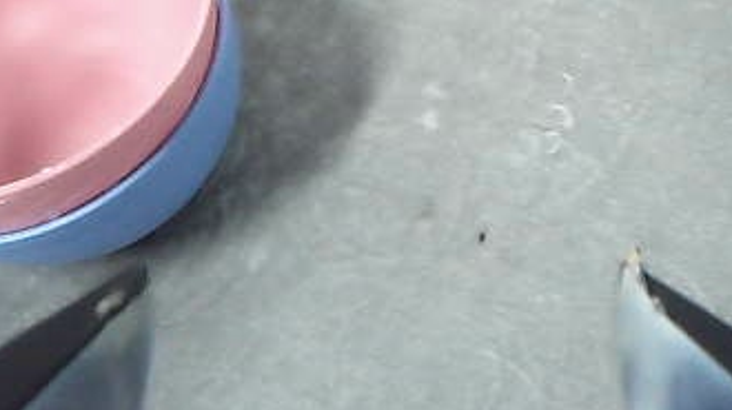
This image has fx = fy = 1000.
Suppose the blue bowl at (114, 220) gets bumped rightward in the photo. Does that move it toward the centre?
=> Yes.
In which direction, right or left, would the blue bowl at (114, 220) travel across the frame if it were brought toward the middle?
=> Right.
